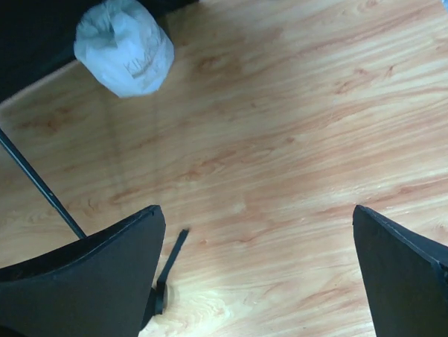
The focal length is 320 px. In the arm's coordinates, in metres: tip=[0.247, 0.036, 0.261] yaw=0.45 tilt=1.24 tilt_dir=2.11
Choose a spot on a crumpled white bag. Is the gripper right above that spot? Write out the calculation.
Crumpled white bag: at (123, 47)
Where the gripper would land: (309, 265)
Gap right in the picture ≈ -0.233 m
Gap up in the picture ≈ 0.296 m
Picture right, in the arm's axes = (cos(yaw), sin(yaw)) = (cos(0.45), sin(0.45)) = (0.900, 0.435)
Picture up, in the arm's axes = (-sin(yaw), cos(yaw)) = (-0.435, 0.900)
Move = gap right · picture right + gap up · picture up = -0.233 · (0.900, 0.435) + 0.296 · (-0.435, 0.900) = (-0.338, 0.165) m
New position = tip + move = (0.247, 0.036) + (-0.338, 0.165) = (-0.091, 0.201) m
Distance to move = √((-0.338)² + 0.165²) = 0.376 m
Lined up (within 0.02 m)? 0.376 ≥ 0.02, so no
